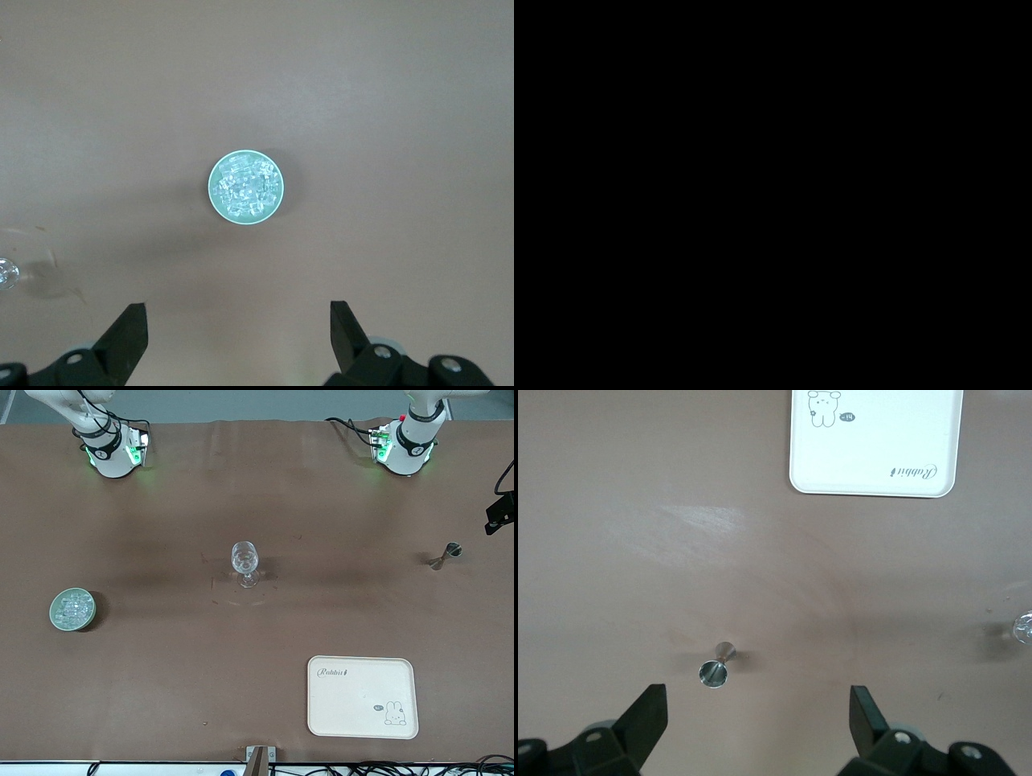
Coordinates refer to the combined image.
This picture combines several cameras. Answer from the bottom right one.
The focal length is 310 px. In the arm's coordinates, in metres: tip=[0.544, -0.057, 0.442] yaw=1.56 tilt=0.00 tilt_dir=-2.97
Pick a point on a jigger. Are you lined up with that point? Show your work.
Jigger: at (717, 668)
Where the gripper would land: (772, 599)
Gap right in the image: about -0.094 m
Gap up in the image: about -0.103 m
Image right, in the arm's axes = (cos(yaw), sin(yaw)) = (cos(1.56), sin(1.56)) = (0.011, 1.000)
Image up, in the arm's axes = (-sin(yaw), cos(yaw)) = (-1.000, 0.011)
Move = gap right * image right + gap up * image up = -0.094 * (0.011, 1.000) + (-0.103) * (-1.000, 0.011) = (0.102, -0.095) m
New position = tip + move = (0.544, -0.057) + (0.102, -0.095) = (0.646, -0.152) m
Length of the move = sqrt(0.102^2 + (-0.095)^2) = 0.139 m
Lined up (within 0.02 m)? 0.139 >= 0.02, so no
